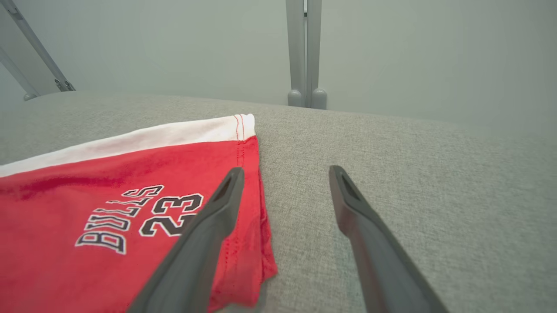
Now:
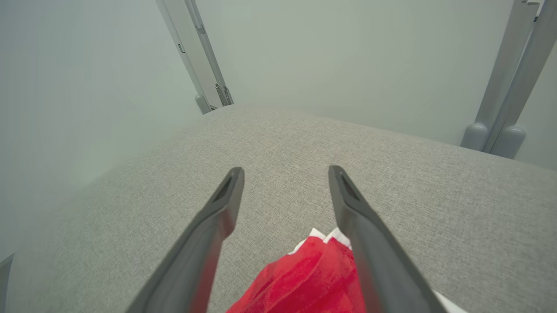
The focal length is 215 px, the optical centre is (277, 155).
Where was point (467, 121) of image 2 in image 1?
[285, 89]
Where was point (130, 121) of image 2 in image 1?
out of view
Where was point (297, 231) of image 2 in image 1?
hidden
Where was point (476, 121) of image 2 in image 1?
[292, 88]
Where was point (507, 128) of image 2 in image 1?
[314, 91]
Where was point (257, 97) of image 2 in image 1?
[108, 90]
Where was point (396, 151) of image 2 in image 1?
[174, 109]
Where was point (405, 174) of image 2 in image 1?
[167, 123]
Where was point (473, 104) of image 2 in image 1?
[285, 74]
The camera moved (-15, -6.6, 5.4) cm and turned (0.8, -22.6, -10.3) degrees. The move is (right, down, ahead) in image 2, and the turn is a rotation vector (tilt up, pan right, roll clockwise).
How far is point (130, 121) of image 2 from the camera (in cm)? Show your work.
In image 1: out of view, so can't triangulate
Depth ≈ 81.9 cm
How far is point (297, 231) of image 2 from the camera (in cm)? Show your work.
In image 1: hidden, so can't triangulate
Depth ≈ 19.7 cm
